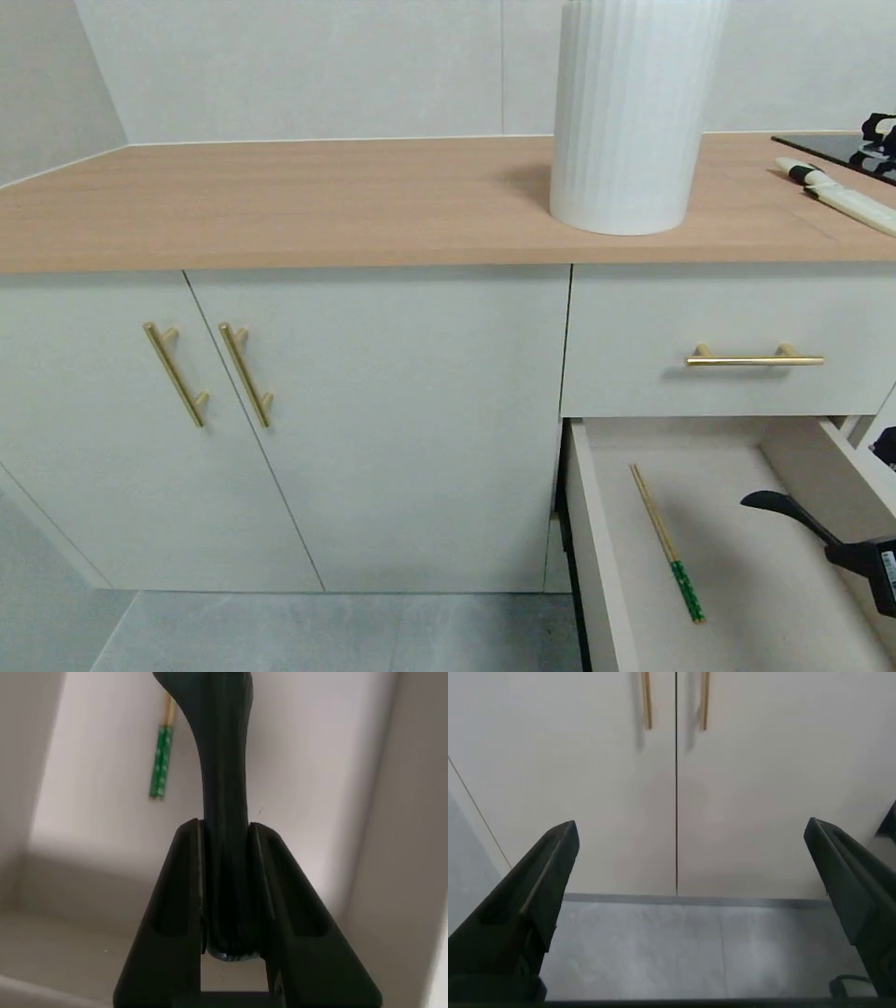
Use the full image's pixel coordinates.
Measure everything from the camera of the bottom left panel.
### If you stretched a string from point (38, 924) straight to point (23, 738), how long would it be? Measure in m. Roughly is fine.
0.17 meters

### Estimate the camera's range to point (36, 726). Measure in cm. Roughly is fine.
30 centimeters

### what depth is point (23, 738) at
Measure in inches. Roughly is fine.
11 inches

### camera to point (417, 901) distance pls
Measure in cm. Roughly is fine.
20 centimeters

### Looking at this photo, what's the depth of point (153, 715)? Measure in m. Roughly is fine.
0.30 meters

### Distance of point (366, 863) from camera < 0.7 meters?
yes

